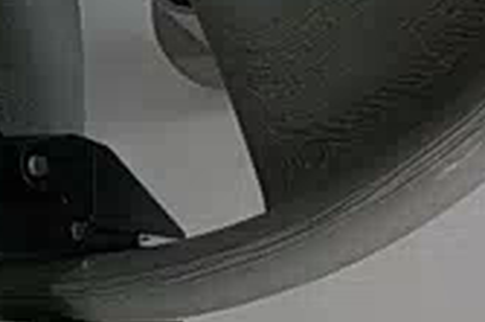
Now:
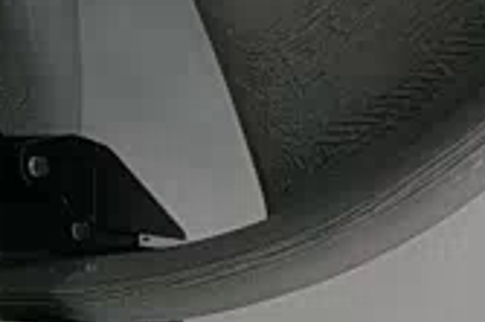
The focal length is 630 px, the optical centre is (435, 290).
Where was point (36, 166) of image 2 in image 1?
on the gripper
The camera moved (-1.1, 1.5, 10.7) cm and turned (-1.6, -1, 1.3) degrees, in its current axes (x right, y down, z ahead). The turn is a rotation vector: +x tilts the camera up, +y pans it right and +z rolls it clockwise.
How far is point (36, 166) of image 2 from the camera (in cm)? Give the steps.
Match in image 1: it moves with the camera, so can't triangulate
Depth ≈ 11.1 cm
